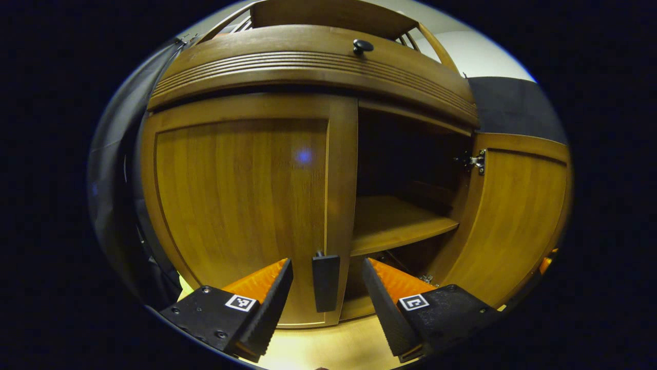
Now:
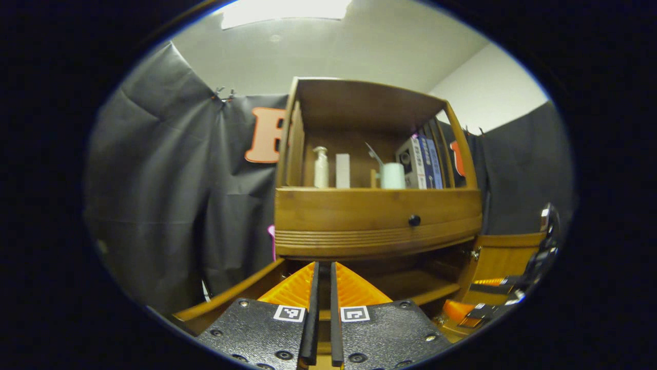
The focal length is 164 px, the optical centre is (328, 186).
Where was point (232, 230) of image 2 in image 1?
hidden
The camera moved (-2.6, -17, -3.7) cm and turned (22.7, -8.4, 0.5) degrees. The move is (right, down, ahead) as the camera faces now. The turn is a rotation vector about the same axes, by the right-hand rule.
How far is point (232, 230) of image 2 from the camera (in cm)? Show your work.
Same point in image 1: hidden, so can't triangulate
Depth ~ 52.1 cm
